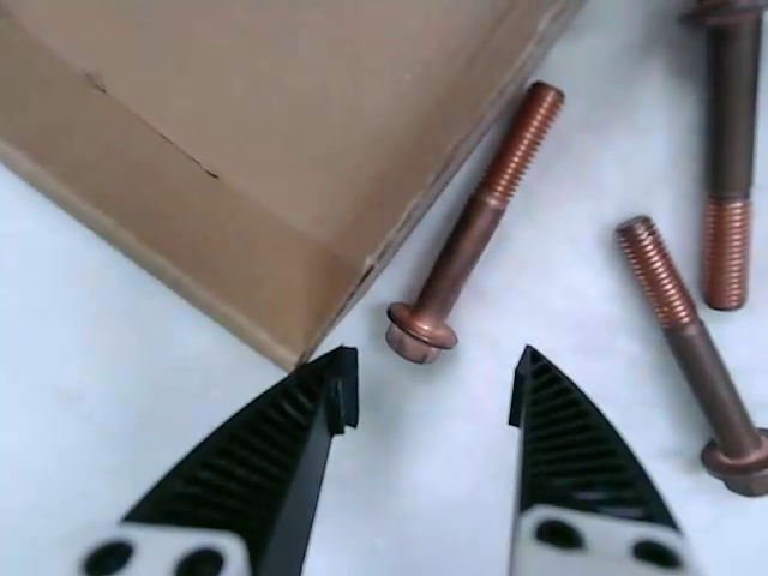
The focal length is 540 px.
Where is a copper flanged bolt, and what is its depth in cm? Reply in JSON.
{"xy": [420, 333], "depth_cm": 14.2}
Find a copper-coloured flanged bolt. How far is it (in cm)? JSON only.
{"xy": [732, 21], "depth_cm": 11.0}
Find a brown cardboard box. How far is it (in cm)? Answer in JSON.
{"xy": [257, 147], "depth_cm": 15.1}
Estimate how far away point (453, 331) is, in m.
0.149
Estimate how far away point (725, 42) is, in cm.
11.3
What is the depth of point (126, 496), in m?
0.201
